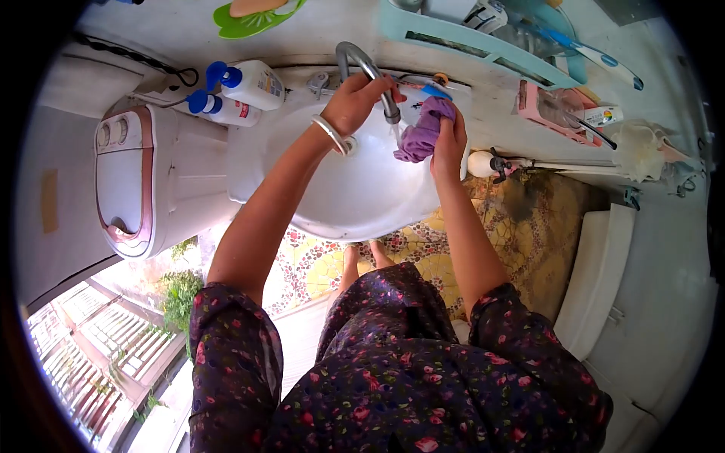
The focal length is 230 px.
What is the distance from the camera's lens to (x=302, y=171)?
249 millimetres

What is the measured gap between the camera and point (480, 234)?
34.9 centimetres

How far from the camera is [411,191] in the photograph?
1.859ft

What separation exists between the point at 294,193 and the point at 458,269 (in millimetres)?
287

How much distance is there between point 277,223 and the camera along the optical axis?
0.259 metres

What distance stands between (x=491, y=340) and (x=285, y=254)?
1251 millimetres

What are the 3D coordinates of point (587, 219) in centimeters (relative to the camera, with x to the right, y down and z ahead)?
(190.9, -5.2, 138.3)

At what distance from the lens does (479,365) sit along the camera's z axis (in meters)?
0.208

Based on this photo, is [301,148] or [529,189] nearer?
[301,148]

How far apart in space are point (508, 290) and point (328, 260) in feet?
3.796

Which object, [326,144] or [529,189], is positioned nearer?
[326,144]

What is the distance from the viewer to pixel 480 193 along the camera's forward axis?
1.372 metres

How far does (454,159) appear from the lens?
35.0 centimetres

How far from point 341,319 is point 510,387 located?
56.8cm

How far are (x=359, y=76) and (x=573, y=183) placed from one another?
2.106m

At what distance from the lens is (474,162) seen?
1.202 meters

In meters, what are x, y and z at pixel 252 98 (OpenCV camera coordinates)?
(-0.220, -0.236, 0.346)

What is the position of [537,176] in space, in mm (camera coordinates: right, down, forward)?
(1234, -358, 1381)

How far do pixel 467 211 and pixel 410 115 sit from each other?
27.2 centimetres

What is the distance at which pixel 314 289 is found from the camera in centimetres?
139.6
